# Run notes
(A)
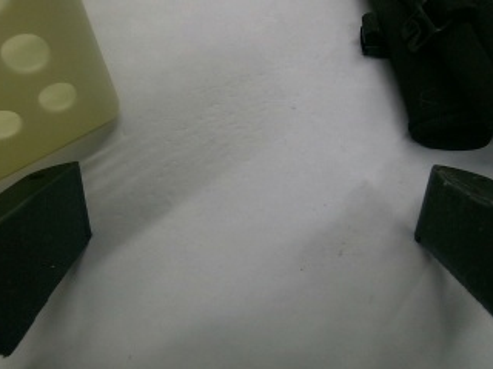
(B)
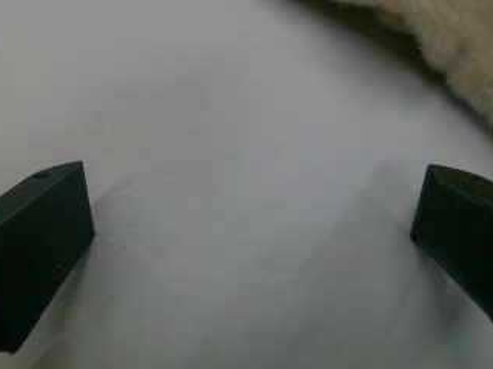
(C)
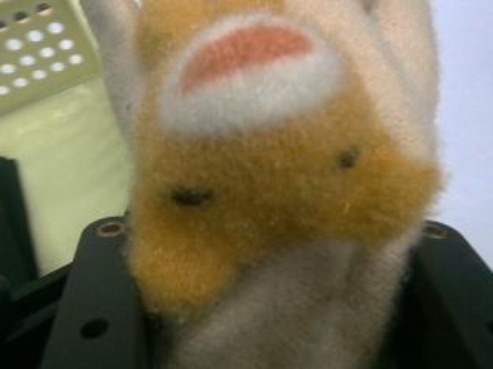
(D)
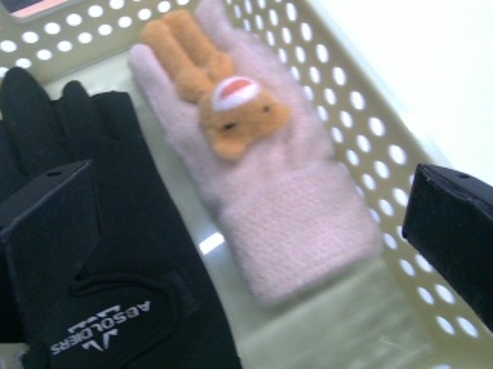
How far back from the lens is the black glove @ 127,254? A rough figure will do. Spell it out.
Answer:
Seven inches
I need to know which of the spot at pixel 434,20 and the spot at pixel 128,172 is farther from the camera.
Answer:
The spot at pixel 434,20
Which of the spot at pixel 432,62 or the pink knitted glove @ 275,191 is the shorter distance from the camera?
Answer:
The pink knitted glove @ 275,191
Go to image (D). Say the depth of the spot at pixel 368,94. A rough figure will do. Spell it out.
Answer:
Six inches
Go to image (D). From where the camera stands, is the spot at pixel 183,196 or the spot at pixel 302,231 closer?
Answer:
The spot at pixel 302,231
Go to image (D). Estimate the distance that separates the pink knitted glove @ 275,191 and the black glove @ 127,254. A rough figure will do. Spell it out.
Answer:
Three inches
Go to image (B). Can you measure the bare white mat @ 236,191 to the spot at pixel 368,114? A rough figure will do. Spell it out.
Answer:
Two inches
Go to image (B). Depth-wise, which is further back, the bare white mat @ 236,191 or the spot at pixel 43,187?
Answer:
The bare white mat @ 236,191
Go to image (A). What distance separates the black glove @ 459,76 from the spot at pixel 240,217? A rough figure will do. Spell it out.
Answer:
Three inches
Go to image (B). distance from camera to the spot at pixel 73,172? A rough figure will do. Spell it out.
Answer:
Three inches
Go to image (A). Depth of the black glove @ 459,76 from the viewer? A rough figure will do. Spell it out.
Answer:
Four inches
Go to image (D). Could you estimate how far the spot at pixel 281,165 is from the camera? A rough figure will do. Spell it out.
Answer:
Seven inches
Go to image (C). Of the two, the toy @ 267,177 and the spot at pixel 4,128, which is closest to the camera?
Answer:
The toy @ 267,177
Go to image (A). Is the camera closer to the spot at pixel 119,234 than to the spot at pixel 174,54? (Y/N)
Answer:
Y
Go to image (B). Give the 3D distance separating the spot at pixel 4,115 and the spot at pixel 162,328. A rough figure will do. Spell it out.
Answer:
Three inches
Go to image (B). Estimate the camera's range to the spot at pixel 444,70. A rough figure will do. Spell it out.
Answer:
Five inches
